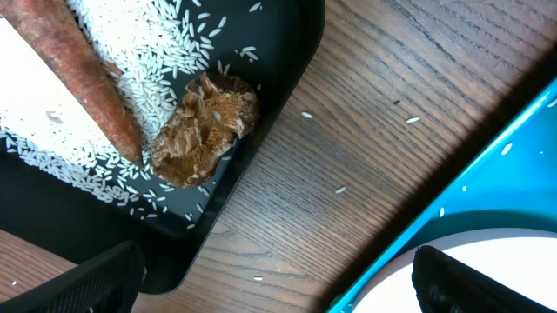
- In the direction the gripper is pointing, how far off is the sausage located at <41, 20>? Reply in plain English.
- 7.0 cm forward.
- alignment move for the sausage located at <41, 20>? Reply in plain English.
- 10.7 cm left and 7.2 cm up, roughly.
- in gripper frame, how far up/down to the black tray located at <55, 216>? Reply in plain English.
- In gripper coordinates, the vertical correction needed to align with the black tray located at <55, 216> is 3.6 cm down.
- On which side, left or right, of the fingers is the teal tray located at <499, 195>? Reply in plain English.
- I'm going with right.
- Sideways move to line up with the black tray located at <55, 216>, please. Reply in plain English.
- For the black tray located at <55, 216>: 13.8 cm left.
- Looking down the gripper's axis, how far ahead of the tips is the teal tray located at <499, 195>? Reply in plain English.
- 6.1 cm more.
